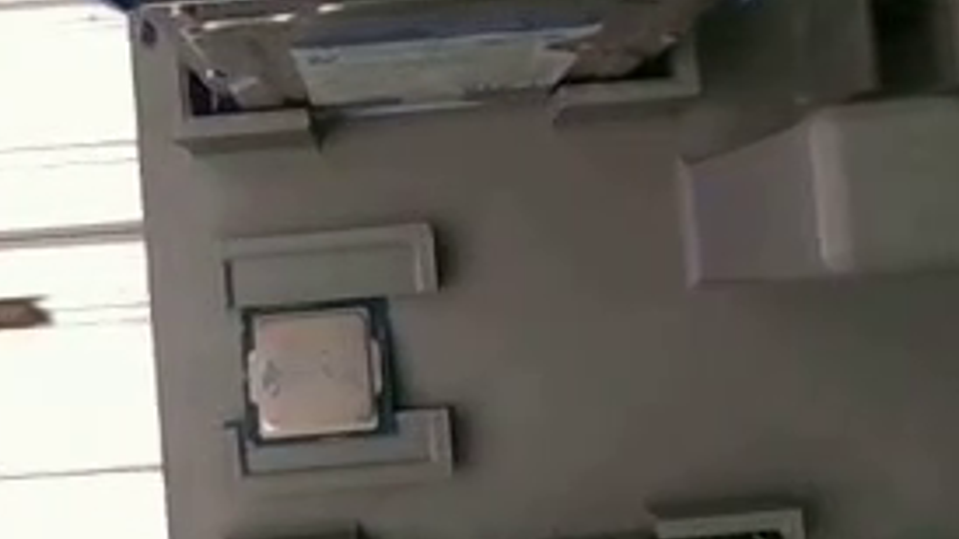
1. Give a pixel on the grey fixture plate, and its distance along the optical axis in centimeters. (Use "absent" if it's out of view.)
(x=512, y=502), 36.2 centimeters
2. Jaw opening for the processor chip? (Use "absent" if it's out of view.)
roughly 3.5 centimeters
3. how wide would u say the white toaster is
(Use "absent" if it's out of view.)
absent
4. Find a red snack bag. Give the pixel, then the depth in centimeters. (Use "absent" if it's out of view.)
absent
